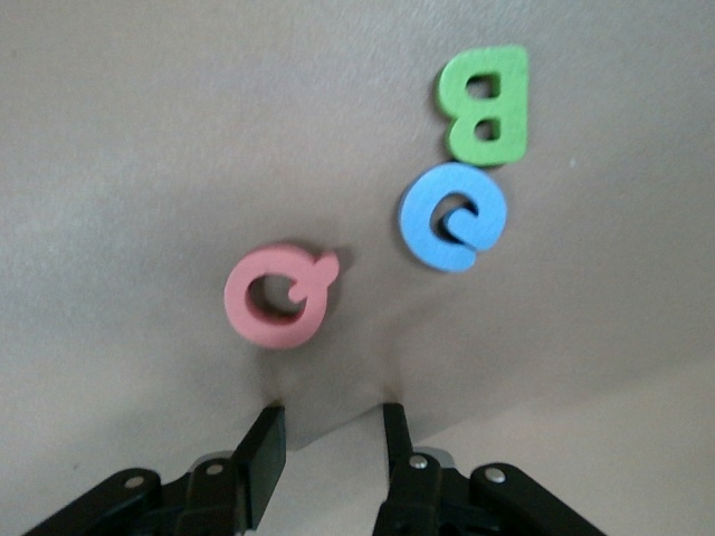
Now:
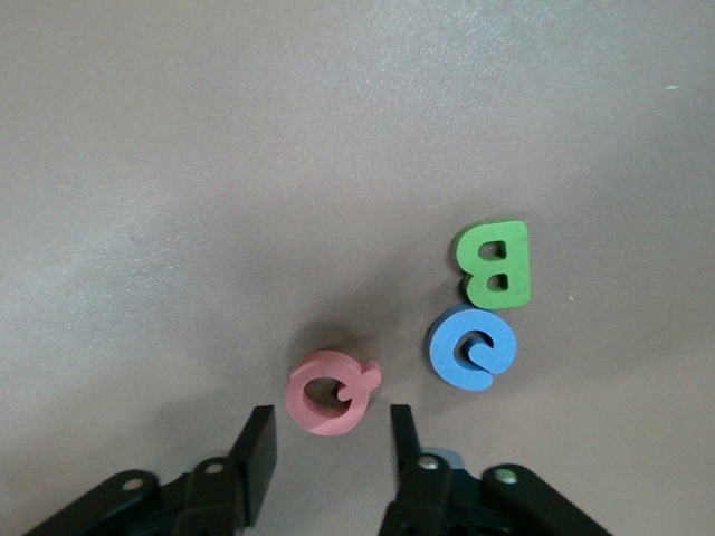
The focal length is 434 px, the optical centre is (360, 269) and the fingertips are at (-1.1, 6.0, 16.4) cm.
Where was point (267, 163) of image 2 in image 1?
out of view
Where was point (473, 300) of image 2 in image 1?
[456, 152]
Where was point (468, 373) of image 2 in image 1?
[447, 248]
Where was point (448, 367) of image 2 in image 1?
[422, 240]
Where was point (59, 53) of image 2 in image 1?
out of view
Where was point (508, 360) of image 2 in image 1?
[496, 232]
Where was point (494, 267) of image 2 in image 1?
[484, 108]
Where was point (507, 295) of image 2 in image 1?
[499, 146]
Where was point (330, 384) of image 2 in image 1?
[281, 287]
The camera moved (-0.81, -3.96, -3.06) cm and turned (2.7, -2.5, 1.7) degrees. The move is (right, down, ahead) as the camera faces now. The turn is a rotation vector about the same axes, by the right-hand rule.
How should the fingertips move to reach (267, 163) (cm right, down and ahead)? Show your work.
In image 1: out of view, so can't triangulate
Estimated depth ≈ 15.1 cm
Right of the camera = (x - centre x) * depth / focal length = (267 - 360) * 15.1 / 434 = -3.2 cm
Down from the camera = (y - centre y) * depth / focal length = (163 - 269) * 15.1 / 434 = -3.7 cm
From the fingertips = (right, down, depth) - fingertips = (-3.2, -3.7, 15.1) - (-1.1, 6.0, 16.4) = (-2.1, -9.7, -1.3) cm
Would the fingertips close on that exact spot? no
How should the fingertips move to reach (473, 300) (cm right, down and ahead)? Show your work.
In image 1: (456, 152)
Lens distortion: small
Without the rotation = (456, 152) rotated by (-2.7, 2.5, -1.7) degrees = (472, 170)
Disparity in y = 170 - 300 = -130 px
Pixels from centre = 170 - 269 = -99 px
Depth = (focal length * move down - pixels from centre * move ahead) / disparity = (434 * (-3.96) - (-99) * (-3.06)) / (-130) = (-1718.64 - 302.94) / (-130) = -2021.58 / (-130) = 15.6 cm
Right of the camera = (x - centre x) * depth / focal length = (473 - 360) * 15.6 / 434 = 4.1 cm
Down from the camera = (y - centre y) * depth / focal length = (300 - 269) * 15.6 / 434 = 1.1 cm
From the fingertips = (right, down, depth) - fingertips = (4.1, 1.1, 15.6) - (-1.1, 6.0, 16.4) = (5.2, -4.9, -0.8) cm
Would the fingertips close on that exact spot? no
